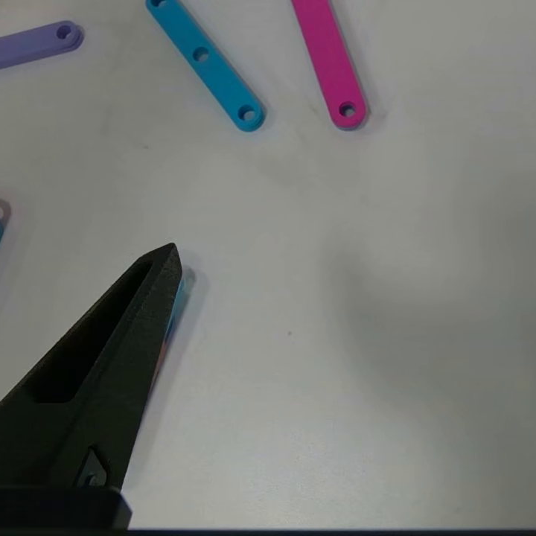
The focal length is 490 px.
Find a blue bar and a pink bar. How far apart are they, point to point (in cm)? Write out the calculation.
Blue bar: pixel (206, 62), depth ≈ 28.4 cm
Pink bar: pixel (329, 62), depth ≈ 26.8 cm
Offset across the image ≈ 7.3 cm
Depth offset = 28.4 - 26.8 = 1.6 cm
Straight-line distance = √(offset across the image² + depth offset²) = √(7.3² + 1.6²) = 7.5 cm
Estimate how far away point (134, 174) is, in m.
0.284
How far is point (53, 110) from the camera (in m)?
0.301
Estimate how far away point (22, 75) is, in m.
0.310
